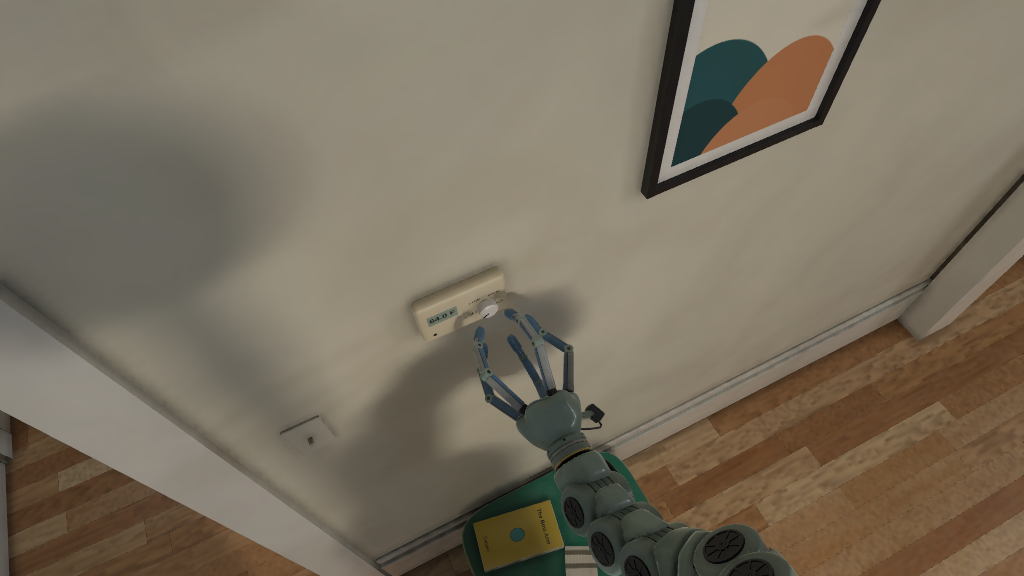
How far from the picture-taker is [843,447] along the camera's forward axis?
2267 millimetres

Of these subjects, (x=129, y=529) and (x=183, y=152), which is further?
(x=129, y=529)

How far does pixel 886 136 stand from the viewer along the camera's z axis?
1.260m

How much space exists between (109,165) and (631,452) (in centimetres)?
197.5

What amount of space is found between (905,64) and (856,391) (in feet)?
5.347

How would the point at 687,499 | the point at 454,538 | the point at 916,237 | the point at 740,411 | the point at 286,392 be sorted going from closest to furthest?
1. the point at 286,392
2. the point at 916,237
3. the point at 454,538
4. the point at 687,499
5. the point at 740,411

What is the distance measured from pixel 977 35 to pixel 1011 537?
1.786 metres

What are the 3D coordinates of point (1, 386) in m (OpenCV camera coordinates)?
(-0.558, 0.108, 0.695)

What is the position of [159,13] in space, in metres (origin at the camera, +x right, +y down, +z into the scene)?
(-0.278, -0.217, 0.502)

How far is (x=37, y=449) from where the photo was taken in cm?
242.5

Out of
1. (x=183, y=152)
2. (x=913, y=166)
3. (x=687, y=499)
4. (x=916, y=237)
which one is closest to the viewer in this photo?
(x=183, y=152)

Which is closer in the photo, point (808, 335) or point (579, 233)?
point (579, 233)

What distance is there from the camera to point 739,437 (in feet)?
7.567

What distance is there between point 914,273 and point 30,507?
3245 mm

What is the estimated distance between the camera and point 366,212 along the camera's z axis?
2.536ft

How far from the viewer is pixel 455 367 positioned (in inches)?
46.83

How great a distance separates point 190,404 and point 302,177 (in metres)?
0.431

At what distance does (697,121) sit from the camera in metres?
0.918

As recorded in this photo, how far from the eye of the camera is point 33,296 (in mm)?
651

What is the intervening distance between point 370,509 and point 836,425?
5.583ft

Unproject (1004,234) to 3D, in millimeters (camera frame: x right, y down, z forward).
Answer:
(1527, -166, 1970)

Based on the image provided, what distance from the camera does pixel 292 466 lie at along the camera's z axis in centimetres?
120.0
